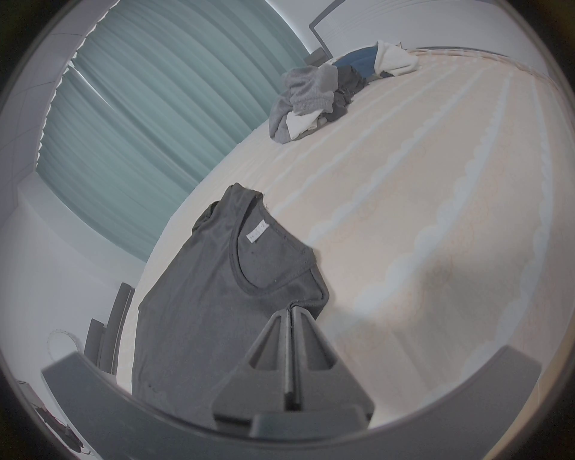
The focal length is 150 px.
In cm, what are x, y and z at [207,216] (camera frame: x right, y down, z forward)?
(-19.2, -3.2, 34.9)

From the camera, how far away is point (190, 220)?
0.545 metres

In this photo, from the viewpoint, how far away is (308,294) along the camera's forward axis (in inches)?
4.37

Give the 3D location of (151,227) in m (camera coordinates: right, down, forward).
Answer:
(-1.758, -0.030, 1.617)

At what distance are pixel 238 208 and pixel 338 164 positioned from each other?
174 millimetres

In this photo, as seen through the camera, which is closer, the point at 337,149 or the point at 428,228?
the point at 428,228

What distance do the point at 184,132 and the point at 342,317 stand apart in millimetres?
1764

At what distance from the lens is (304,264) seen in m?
0.125

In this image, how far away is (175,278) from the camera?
28.8 cm

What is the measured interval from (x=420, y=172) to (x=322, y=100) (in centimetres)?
24.1

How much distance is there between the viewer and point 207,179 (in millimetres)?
922

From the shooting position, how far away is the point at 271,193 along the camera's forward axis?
249 millimetres

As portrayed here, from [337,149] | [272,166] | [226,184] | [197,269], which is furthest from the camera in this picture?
[226,184]

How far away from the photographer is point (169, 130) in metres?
1.087

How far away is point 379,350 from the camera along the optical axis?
70mm

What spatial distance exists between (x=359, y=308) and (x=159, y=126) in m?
1.879

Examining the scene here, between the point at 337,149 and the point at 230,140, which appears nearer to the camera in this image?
the point at 337,149

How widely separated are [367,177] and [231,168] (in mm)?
573

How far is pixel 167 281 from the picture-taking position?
31.1 cm

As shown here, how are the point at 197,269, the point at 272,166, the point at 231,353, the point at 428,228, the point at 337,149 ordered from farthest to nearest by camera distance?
the point at 272,166 → the point at 197,269 → the point at 337,149 → the point at 231,353 → the point at 428,228

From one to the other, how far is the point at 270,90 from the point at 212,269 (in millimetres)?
1649

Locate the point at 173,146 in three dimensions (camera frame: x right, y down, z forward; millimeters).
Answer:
(-1112, -813, 1194)

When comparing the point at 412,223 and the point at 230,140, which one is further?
the point at 230,140
